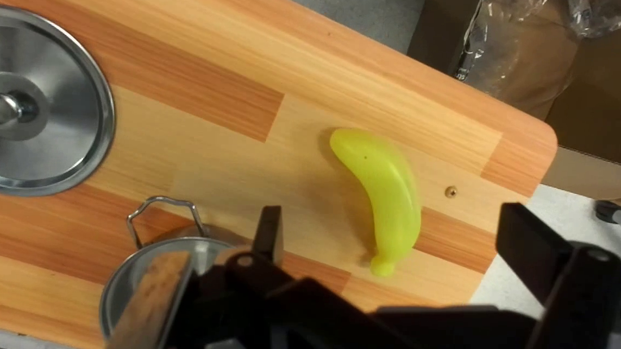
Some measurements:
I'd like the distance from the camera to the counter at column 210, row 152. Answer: 23.2 cm.
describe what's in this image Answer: A wooden tabletop with a yellow toy-like banana, a metal lid and a metal pot on it, with black gripper parts in the foreground and a box with clear plastic beyond the table edge.
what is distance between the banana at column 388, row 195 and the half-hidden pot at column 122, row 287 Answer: 16.2 cm.
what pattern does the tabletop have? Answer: wood planks in lighter and darker tones
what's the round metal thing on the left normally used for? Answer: covering a pot or pan
